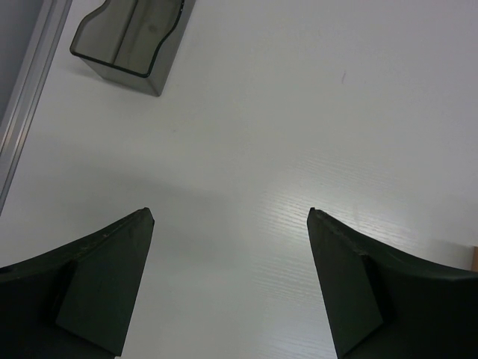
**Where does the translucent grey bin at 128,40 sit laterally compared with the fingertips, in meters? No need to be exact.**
Left: 0.12 m

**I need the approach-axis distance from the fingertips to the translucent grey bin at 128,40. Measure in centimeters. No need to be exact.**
Approx. 27 cm

